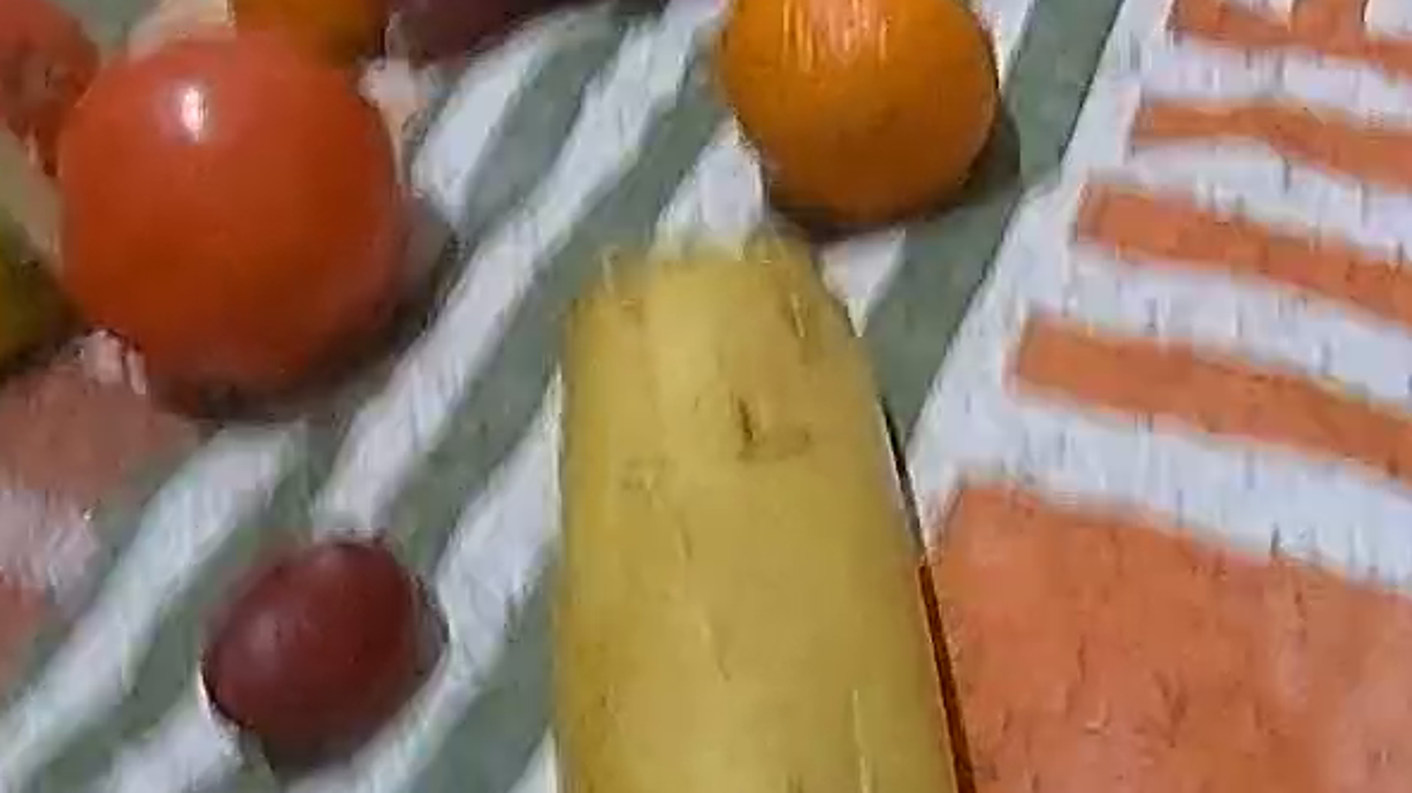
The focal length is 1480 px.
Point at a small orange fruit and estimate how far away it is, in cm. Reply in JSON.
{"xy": [856, 72], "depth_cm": 17.0}
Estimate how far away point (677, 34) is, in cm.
21.6
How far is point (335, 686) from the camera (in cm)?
15.1
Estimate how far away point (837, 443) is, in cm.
13.9
